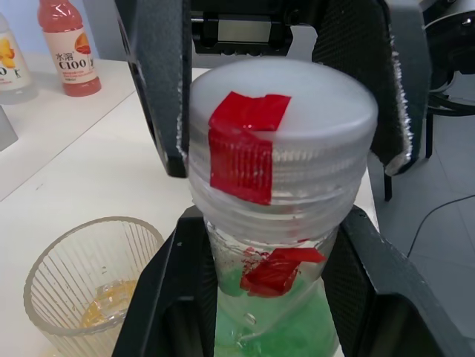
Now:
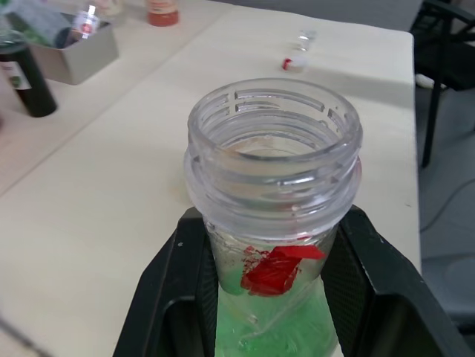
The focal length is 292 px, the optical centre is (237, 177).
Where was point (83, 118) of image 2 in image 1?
out of view
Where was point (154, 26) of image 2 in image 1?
[71, 96]
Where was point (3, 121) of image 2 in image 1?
out of view
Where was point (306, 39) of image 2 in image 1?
hidden
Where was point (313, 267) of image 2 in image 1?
on the gripper
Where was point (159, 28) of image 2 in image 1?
[78, 98]
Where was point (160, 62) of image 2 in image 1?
[70, 141]
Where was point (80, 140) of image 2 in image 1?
out of view
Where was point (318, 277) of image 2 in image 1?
on the gripper
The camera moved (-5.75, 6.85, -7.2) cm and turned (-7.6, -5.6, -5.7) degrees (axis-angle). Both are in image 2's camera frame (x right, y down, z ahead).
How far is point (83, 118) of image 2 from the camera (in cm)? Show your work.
In image 1: out of view, so can't triangulate
Depth by eye ≈ 38.3 cm
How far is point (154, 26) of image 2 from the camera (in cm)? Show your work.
In image 1: (71, 96)
Lens distortion: small
Without the rotation = (71, 96) rotated by (7.6, 5.6, 5.7) degrees = (110, 43)
Shift in x = 110 − 154 = -44 px
Pixels from centre = 110 − 237 = -127 px
Depth = (focal length × move right − pixels from centre × move ahead) ÷ shift = (292 × (-5.75) − (-127) × (-7.2)) ÷ (-44) = (-1679 − 914.4) ÷ (-44) = -2593.4 ÷ (-44) = 58.9 cm
